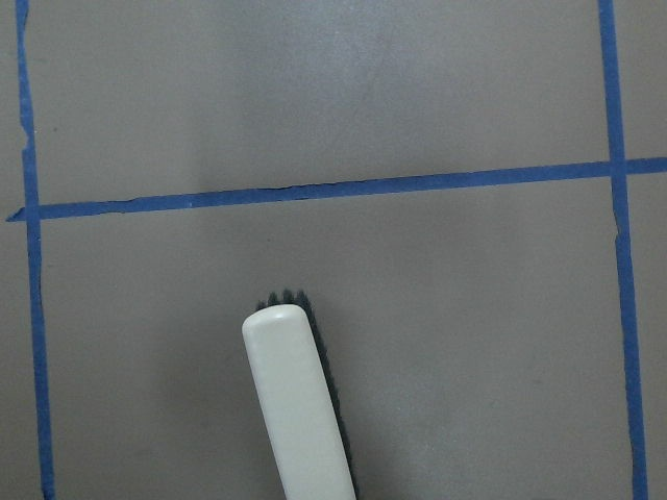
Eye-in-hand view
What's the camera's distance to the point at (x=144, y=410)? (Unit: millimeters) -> Roughly 333 millimeters.
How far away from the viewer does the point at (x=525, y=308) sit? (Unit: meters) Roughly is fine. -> It's roughly 0.32 meters from the lens.
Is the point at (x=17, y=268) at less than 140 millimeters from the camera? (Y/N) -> N.
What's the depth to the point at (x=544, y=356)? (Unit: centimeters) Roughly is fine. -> The camera is 32 centimeters from the point at (x=544, y=356).
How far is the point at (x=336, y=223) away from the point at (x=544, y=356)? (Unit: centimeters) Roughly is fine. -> Roughly 16 centimeters.
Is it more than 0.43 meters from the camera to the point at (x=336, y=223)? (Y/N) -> N.
